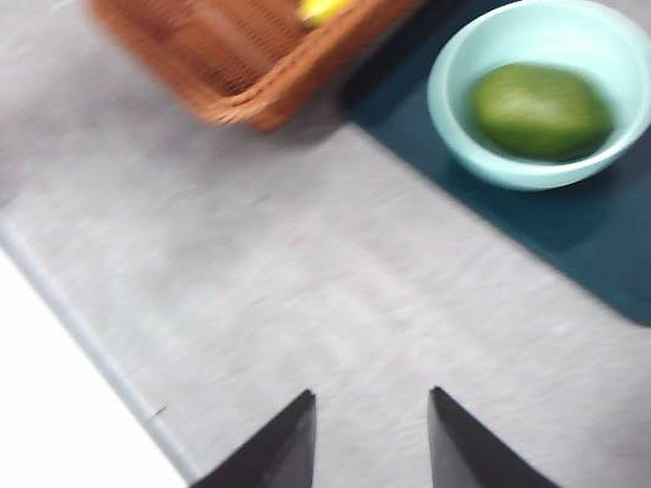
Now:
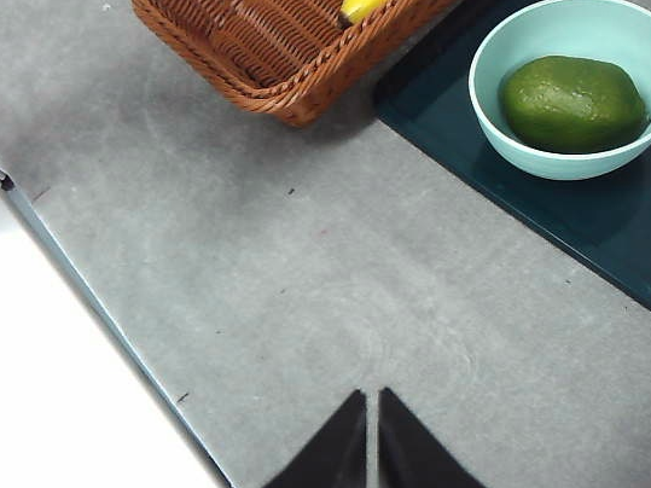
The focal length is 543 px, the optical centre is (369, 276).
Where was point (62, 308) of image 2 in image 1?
[32, 324]
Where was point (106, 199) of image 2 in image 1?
[73, 209]
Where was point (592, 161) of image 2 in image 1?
[560, 171]
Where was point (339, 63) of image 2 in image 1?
[307, 67]
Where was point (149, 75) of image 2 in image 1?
[111, 76]
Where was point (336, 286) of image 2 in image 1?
[310, 297]
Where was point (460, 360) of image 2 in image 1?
[435, 370]
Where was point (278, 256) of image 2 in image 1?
[251, 267]
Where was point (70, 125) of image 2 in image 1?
[31, 130]
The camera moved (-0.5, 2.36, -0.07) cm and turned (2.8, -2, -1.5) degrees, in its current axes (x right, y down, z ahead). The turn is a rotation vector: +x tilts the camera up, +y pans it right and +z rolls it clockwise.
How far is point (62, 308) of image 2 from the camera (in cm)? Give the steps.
In image 1: (32, 324)
Lens distortion: small
Corrected for the turn = (32, 324) rotated by (-2.8, 2, 1.5) degrees = (55, 341)
Disparity in y = 341 - 308 = 33 px
Pixels from centre = 341 - 276 = 65 px
Depth = (focal length * move down - pixels from centre * move ahead) / disparity = (543 * 2.36 - 65 * (-0.07)) / 33 = (1281.48 - (-4.55)) / 33 = 1286.03 / 33 = 39.0 cm
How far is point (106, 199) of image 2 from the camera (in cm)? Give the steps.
In image 1: (73, 209)
Lens distortion: small
Corrected for the turn = (73, 209) rotated by (-2.8, 2, 1.5) degrees = (100, 229)
Disparity in y = 229 - 199 = 30 px
Pixels from centre = 229 - 276 = -47 px
Depth = (focal length * move down - pixels from centre * move ahead) / disparity = (543 * 2.36 - (-47) * (-0.07)) / 30 = (1281.48 - 3.29) / 30 = 1278.19 / 30 = 42.6 cm
